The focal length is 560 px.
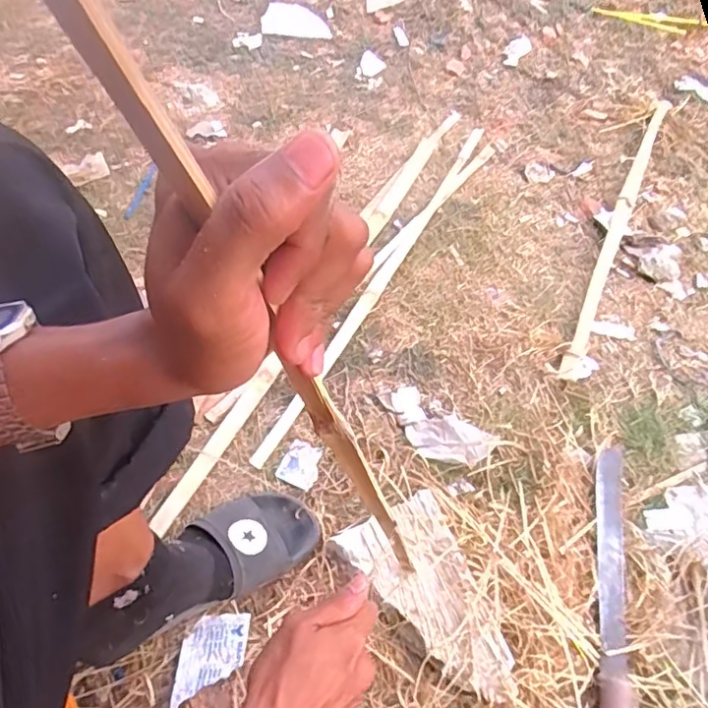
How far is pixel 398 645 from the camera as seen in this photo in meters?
0.620

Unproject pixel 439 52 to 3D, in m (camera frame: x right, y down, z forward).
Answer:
(0.197, -0.699, 1.308)

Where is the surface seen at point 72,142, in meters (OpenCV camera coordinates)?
(-0.569, -0.428, 1.140)

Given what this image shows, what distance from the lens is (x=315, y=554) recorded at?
669 millimetres

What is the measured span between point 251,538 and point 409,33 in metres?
1.214

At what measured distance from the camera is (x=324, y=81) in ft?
4.088

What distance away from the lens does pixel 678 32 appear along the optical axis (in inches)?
54.03

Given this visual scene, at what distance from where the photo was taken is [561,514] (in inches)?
27.46

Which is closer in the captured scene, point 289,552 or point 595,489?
point 289,552

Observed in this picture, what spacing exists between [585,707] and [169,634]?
1.483ft

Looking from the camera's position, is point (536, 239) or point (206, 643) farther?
point (536, 239)

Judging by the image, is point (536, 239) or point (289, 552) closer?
point (289, 552)

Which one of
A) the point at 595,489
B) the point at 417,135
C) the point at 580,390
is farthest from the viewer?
the point at 417,135

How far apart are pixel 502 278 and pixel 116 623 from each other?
2.436ft

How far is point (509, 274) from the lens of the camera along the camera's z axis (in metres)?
0.956

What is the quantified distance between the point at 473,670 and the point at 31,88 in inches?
56.36

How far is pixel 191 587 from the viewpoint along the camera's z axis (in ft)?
1.826

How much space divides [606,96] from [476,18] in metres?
0.378

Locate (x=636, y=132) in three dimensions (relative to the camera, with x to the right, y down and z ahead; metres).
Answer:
(0.585, -0.459, 1.168)

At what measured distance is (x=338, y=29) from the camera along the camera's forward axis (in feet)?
4.366

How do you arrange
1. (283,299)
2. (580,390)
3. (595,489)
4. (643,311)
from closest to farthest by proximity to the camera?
(283,299) < (595,489) < (580,390) < (643,311)

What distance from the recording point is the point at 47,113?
3.996ft

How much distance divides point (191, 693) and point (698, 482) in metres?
0.685
